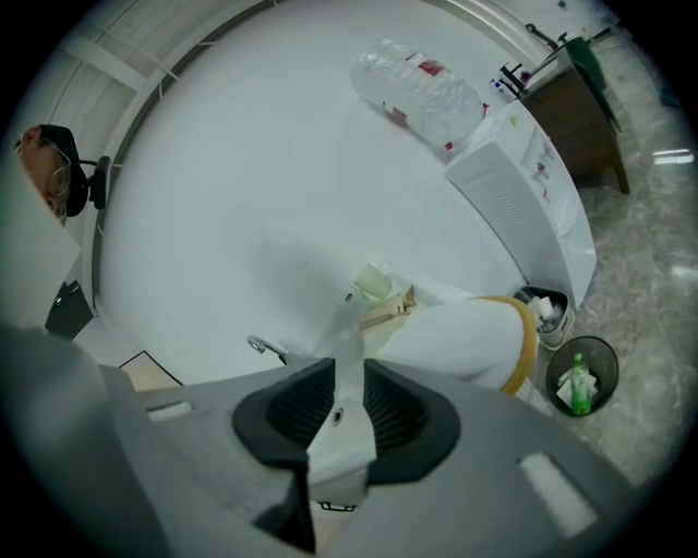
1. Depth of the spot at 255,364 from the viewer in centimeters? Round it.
65 cm.
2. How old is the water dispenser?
Can't tell from the photo.
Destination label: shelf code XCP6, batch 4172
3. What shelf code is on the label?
The shelf code is XCP6.
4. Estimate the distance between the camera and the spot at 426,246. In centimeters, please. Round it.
56 cm.
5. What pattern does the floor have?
Grey, marble-like veining.
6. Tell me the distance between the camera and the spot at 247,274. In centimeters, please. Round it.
56 cm.
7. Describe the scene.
A fisheye view looks past a dark two-fingered gripper towards a pale wall, with a white water dispenser holding a large clear bottle on the right. Near it are a wooden desk, bins and a grey marbled floor. Part of a person wearing glasses and a dark cap shows at the left edge.
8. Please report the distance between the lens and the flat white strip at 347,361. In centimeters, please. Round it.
50 cm.
